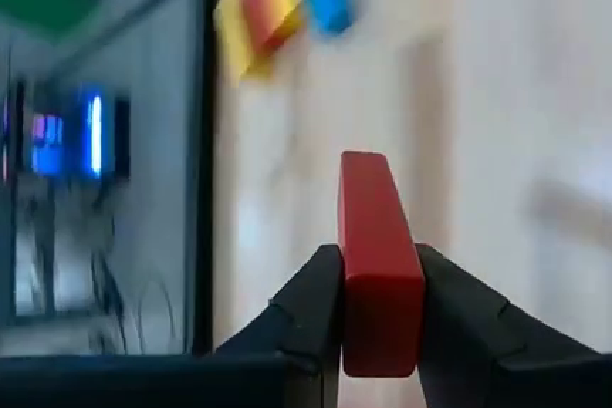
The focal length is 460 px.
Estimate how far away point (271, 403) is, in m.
0.035
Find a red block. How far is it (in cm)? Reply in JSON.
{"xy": [384, 275], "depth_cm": 8.4}
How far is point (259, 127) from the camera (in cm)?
36.6
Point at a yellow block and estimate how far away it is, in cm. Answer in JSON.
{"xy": [249, 64], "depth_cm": 35.6}
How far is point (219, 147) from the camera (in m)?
0.406
